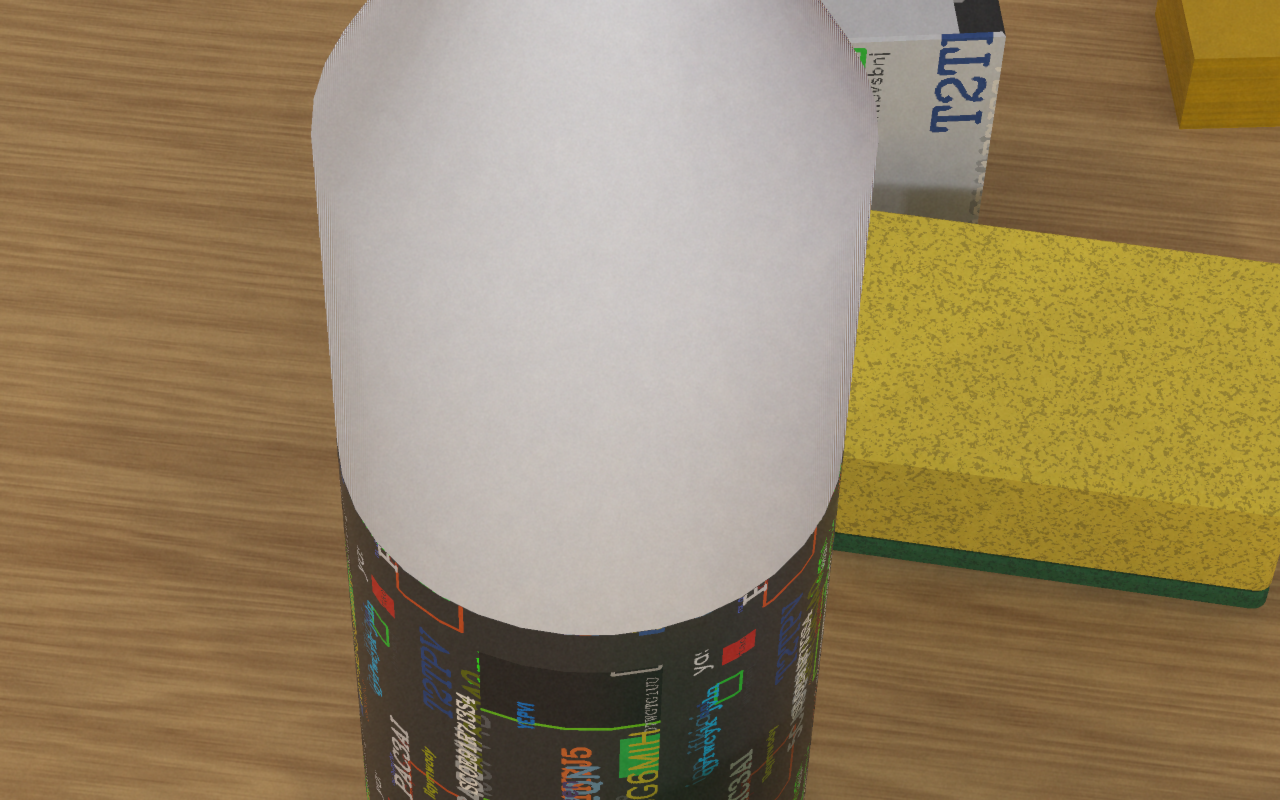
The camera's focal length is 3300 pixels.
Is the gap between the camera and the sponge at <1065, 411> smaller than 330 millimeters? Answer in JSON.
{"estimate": false}

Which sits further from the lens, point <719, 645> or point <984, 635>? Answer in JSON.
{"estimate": "point <984, 635>"}

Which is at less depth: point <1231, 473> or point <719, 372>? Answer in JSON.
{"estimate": "point <719, 372>"}

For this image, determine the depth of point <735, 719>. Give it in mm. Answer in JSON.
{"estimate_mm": 581}

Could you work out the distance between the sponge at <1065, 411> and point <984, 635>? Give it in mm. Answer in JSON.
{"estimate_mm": 53}

